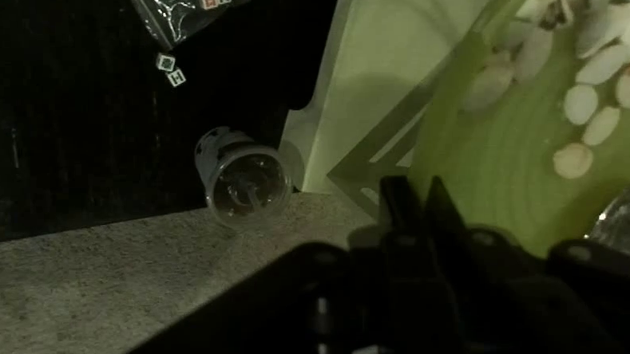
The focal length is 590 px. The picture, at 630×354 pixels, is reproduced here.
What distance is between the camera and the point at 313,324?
123 mm

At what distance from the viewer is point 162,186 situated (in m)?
0.733

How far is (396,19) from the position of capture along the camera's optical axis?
67.9cm

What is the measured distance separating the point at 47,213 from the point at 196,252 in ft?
2.035

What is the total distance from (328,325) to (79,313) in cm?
123.5

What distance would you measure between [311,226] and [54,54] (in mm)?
869

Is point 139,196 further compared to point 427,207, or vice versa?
point 139,196

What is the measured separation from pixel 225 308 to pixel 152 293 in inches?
49.14

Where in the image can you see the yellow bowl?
(496, 167)

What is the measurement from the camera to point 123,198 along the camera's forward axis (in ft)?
2.359

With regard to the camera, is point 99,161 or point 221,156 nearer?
point 221,156

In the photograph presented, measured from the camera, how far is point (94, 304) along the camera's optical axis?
1235mm

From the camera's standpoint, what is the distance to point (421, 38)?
0.704 metres

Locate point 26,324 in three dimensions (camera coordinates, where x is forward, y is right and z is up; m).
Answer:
(1.187, -0.579, -0.295)

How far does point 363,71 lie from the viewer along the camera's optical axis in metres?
0.689

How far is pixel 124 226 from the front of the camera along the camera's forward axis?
119.6 centimetres

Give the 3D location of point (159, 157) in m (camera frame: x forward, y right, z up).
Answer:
(0.714, -0.191, 0.024)

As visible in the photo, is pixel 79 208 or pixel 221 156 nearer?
pixel 221 156
